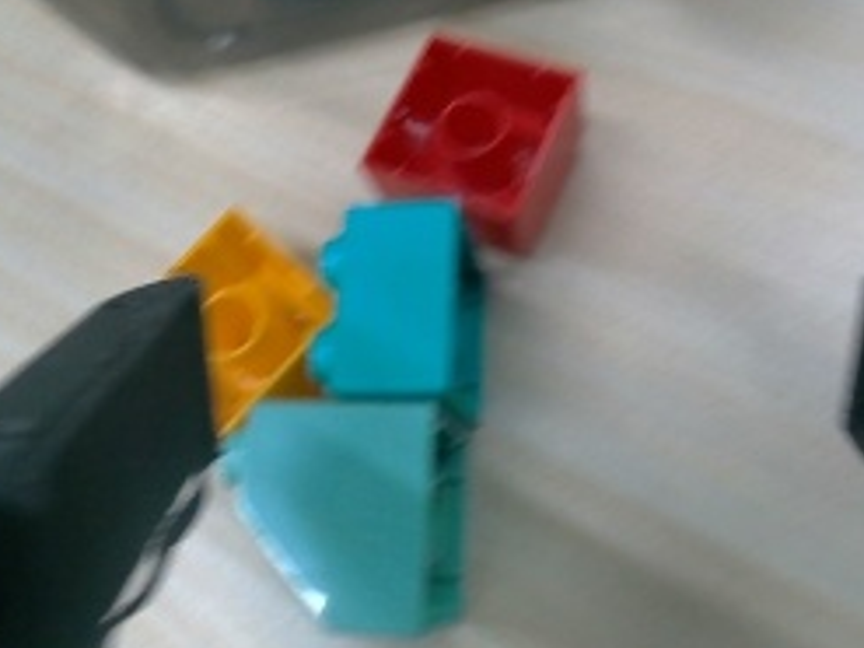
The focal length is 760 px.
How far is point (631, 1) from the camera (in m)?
0.171
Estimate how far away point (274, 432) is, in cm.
11.5
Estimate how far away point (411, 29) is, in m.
0.177
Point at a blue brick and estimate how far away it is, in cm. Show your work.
Location: (397, 352)
Edge pixels: (392, 397), (410, 202)
Size in pixels = √((410 - 392)² + (397 - 202)²) = 196 px
True size ≈ 3.2 cm
Depth = focal length × true size / size in pixels = 760 × 3.2 / 196 = 12.4 cm
